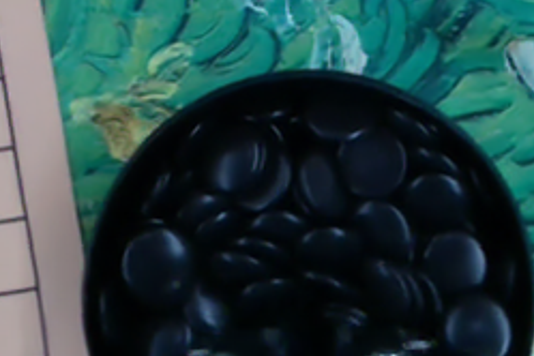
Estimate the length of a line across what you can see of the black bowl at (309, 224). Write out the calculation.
Actual span: about 12.3 cm
Edges: (96, 236), (518, 219)
Span in the image = sqrt((518 - 96)^2 + (236 - 219)^2) = 422 px
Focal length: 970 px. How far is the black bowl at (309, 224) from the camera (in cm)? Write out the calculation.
Depth = focal length * actual span / span in the image = 970 * 12.3 / 422 = 28.3 cm
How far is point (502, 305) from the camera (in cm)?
28.1
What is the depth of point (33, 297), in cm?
32.6
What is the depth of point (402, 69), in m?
0.320
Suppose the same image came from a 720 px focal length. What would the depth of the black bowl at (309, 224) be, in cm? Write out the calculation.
Depth = focal length * actual span / span in the image = 720 * 12.3 / 422 = 21.0 cm
